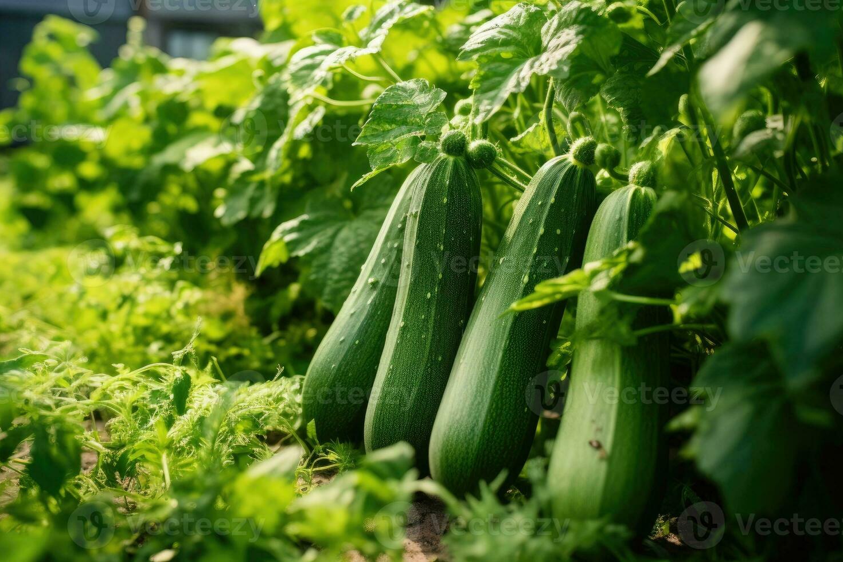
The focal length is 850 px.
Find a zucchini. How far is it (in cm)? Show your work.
Location: (599, 370)
Edges: (602, 515), (635, 166)
Apparent span = √((635 − 602)² + (515 − 166)²) = 351 px
Real span ≈ 22.5 cm
Distance from the camera = focal length × real span / apparent span = 850 × 22.5 / 351 = 54.5 cm
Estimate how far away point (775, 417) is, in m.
0.44
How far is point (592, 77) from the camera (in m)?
0.62
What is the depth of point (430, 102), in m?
0.65
